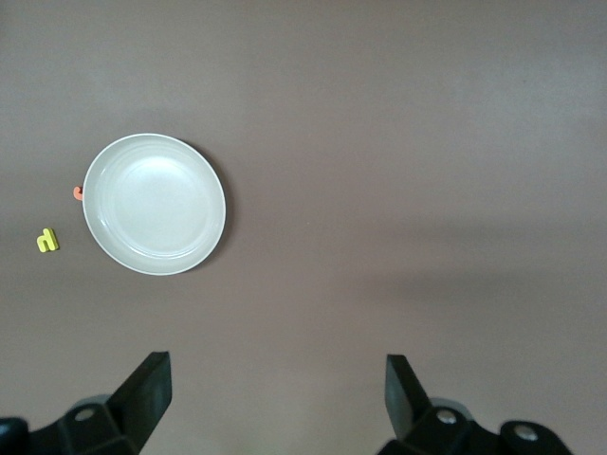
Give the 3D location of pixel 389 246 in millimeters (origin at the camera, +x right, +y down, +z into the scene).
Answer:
(122, 26, 537)

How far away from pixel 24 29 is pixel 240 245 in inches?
15.78

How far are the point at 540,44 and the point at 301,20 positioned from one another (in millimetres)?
314

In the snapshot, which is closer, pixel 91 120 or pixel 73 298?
pixel 91 120

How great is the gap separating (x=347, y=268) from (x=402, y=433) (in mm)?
426

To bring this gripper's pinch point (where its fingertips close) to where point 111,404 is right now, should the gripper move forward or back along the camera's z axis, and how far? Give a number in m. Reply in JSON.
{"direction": "back", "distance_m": 0.050}

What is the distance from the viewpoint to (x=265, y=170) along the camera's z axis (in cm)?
51.5

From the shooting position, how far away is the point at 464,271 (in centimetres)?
54.4

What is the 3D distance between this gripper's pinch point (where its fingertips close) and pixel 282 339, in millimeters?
424

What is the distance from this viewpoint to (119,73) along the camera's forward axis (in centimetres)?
49.0

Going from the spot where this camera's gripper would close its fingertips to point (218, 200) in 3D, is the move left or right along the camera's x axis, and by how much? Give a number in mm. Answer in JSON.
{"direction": "left", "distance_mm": 110}

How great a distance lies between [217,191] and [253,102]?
0.131m

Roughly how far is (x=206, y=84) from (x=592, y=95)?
20.43 inches

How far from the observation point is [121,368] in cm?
58.7

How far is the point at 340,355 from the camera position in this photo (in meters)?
0.577

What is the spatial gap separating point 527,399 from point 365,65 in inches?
22.74

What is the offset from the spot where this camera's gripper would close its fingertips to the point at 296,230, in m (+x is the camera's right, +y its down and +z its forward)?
(-0.003, -0.057, 0.370)

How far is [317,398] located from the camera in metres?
0.594

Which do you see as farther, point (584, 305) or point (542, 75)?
point (584, 305)

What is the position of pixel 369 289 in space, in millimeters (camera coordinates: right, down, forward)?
(95, 91, 552)

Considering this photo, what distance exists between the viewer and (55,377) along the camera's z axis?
1.942ft

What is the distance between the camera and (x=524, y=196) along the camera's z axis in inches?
20.44

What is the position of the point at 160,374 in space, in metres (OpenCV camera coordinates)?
(-0.056, 0.056, 0.140)

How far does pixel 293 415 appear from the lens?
23.70 inches

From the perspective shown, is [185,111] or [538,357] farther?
[538,357]
